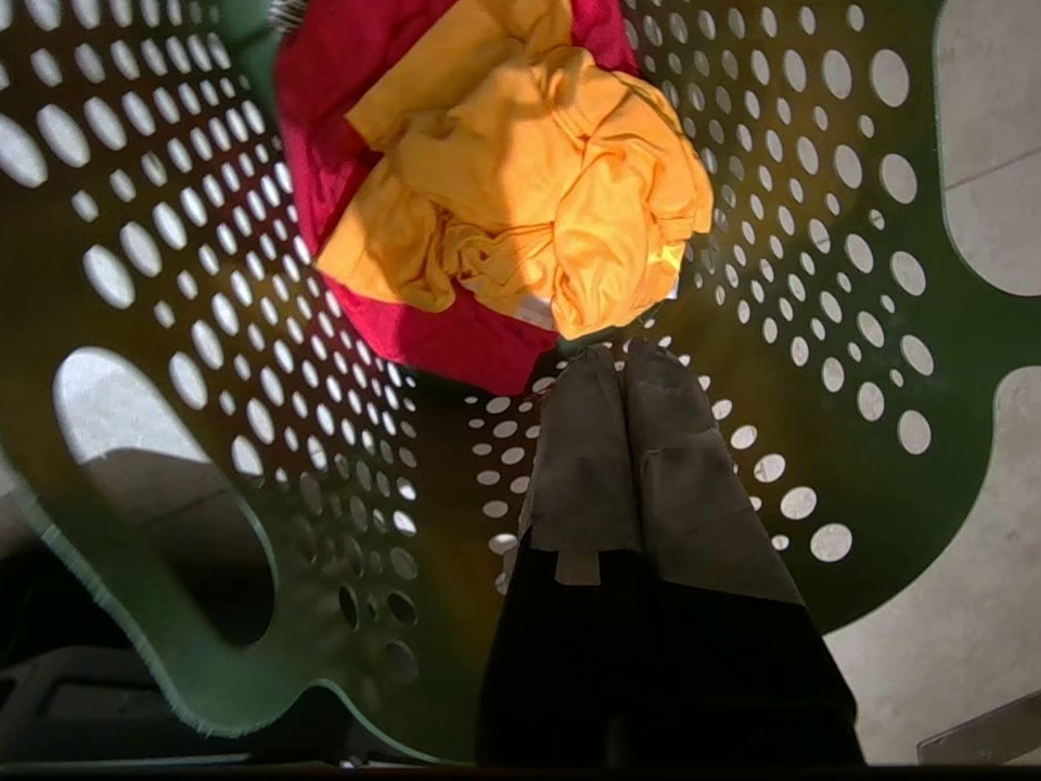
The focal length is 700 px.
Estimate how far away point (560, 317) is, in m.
0.468
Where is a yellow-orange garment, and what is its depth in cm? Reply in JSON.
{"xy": [499, 193], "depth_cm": 42.7}
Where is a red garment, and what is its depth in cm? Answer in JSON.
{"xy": [470, 345], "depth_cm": 48.5}
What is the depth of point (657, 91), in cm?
44.8
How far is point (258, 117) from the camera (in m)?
0.394
